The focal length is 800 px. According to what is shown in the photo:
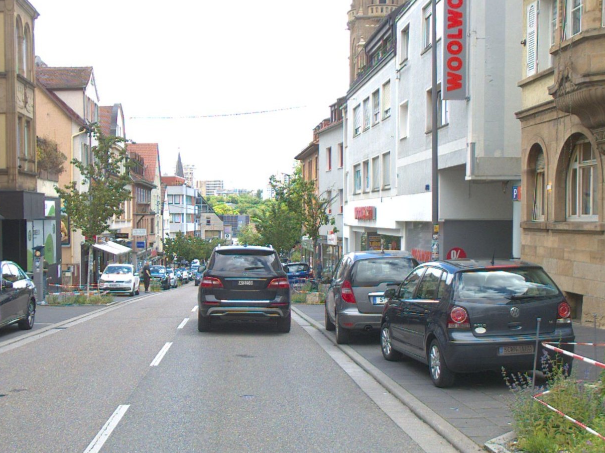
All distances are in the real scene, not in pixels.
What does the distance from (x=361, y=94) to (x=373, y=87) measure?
9.20 ft

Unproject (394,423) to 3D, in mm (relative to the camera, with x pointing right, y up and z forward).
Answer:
(861, -1778, 7604)

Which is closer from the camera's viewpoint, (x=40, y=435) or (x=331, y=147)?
(x=40, y=435)

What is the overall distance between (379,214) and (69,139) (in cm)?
2046

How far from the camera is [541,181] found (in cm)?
1886

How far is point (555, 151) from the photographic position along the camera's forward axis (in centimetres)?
1782

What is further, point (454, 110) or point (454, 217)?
point (454, 217)

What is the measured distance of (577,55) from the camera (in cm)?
1492

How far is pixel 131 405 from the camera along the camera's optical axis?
830 cm

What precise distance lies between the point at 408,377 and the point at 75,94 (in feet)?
139

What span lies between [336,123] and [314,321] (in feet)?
113

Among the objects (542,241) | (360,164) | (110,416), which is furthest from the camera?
(360,164)

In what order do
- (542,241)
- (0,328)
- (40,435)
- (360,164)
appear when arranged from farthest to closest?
(360,164) → (542,241) → (0,328) → (40,435)

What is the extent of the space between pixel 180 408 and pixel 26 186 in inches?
964

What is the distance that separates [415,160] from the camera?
29357 mm

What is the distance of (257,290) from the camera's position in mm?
15615

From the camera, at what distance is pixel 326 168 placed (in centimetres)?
5571

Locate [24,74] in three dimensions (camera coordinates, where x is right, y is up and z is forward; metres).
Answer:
(-10.78, 5.61, 30.69)

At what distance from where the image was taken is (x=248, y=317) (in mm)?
15420

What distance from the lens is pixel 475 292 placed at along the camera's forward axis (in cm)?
958

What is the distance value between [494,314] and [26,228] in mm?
26943

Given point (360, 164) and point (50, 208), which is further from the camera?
point (360, 164)

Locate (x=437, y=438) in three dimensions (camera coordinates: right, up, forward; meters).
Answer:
(1.19, -1.78, 7.13)
